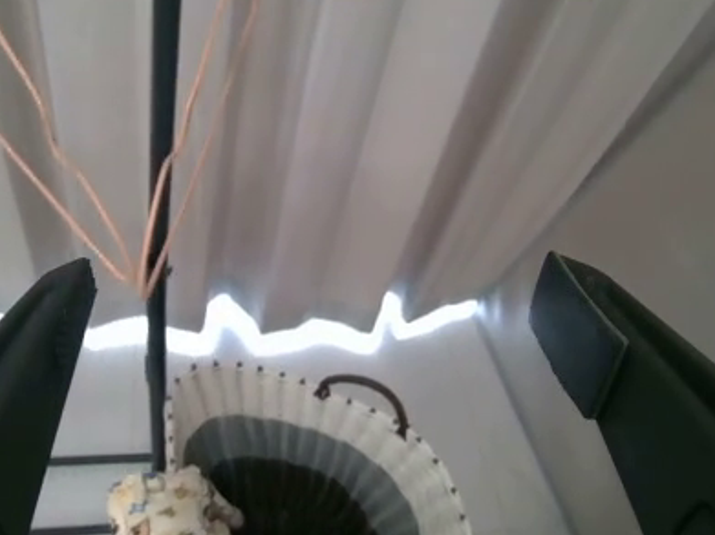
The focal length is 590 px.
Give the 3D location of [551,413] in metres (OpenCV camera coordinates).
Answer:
(0.454, 0.348, 1.477)

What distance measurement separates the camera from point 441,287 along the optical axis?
154.2 centimetres

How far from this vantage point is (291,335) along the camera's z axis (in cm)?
145.9

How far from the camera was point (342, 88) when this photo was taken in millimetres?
995

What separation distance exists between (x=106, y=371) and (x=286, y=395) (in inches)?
22.30

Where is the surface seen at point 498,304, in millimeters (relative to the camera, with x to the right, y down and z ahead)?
(367, 97, 1648)

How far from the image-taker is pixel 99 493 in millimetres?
1123

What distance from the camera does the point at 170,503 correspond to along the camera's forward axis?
2.305ft

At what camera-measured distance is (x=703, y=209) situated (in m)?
1.171

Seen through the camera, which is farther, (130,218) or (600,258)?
(600,258)

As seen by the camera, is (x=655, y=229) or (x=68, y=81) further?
(x=655, y=229)

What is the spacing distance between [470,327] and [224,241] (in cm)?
78.4

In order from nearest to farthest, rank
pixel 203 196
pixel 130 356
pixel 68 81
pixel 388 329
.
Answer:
1. pixel 68 81
2. pixel 203 196
3. pixel 130 356
4. pixel 388 329

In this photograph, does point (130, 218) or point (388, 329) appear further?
point (388, 329)

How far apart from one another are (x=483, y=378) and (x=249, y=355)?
62.4 cm

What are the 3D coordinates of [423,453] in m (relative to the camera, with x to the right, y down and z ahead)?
(0.095, 0.276, 0.895)

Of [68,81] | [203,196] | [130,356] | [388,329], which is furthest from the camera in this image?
[388,329]

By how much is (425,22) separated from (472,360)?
0.945m

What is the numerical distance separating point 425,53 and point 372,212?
1.120 ft

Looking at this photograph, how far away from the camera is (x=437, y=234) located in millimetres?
1373

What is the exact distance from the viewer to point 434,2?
92.2 cm

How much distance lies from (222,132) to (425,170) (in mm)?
397

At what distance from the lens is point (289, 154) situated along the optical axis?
1067mm
